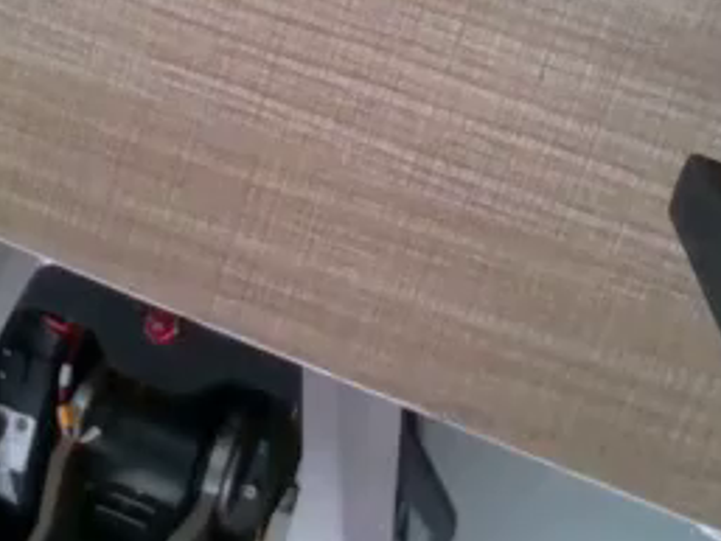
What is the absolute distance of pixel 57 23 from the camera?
269 millimetres

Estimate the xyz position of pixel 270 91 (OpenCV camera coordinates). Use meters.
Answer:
(-0.027, -0.052, 0.262)

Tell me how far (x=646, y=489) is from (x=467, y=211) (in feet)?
0.293

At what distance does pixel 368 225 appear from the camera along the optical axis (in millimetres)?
262

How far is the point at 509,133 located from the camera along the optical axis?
25.6cm

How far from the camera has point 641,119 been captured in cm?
25.2

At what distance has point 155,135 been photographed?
268 mm

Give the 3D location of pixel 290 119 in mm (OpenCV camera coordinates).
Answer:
(-21, -44, 262)

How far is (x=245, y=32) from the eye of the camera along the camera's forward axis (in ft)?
0.859

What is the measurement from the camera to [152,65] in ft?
0.873

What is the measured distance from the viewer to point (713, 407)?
257 millimetres

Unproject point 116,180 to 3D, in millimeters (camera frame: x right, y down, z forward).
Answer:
(-75, -27, 271)

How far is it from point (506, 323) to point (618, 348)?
30 mm

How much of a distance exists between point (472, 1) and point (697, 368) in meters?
0.115

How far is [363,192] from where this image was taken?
10.31 inches

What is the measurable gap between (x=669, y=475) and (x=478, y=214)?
87 mm

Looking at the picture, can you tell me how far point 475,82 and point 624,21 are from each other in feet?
0.134

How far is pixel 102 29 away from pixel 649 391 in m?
0.187
